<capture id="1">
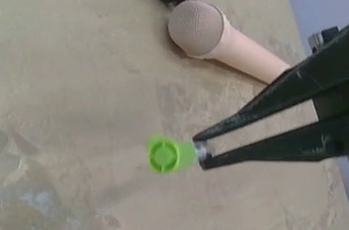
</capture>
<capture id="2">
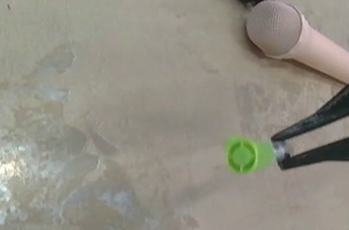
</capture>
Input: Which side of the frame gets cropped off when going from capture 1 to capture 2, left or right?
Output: Right.
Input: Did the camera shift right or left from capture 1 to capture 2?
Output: Left.
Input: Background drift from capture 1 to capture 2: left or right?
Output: Right.
